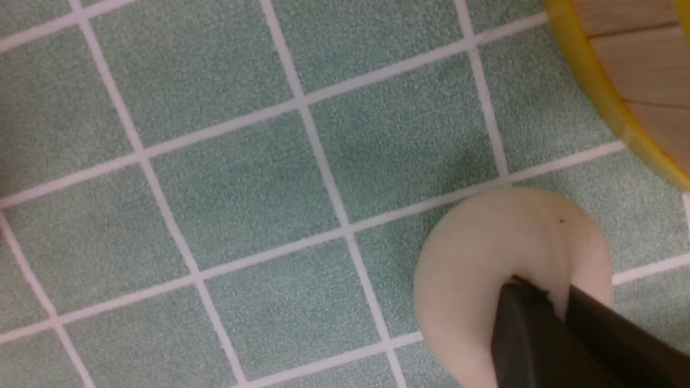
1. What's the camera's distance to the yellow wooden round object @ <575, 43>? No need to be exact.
12 cm
